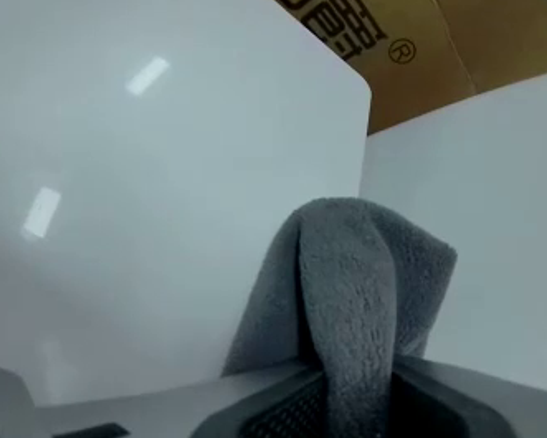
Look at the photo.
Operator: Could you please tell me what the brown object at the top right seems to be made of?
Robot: Cardboard
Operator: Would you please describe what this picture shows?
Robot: A dark gripper at the bottom holds a folded grey cloth near smooth white surfaces, with part of a brown cardboard box with dark printing at the top right.
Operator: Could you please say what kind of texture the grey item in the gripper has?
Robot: Soft and fuzzy
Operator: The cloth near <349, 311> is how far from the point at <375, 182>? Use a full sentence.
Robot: Between the point at <375, 182> and the cloth near <349, 311>, the distance is 6.4 inches.
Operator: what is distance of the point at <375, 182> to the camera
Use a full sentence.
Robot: The z-distance from the camera to the point at <375, 182> is 8.5 inches.
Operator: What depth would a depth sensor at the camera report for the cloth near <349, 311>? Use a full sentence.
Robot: The photo places the cloth near <349, 311> at a depth of 3.3 inches.
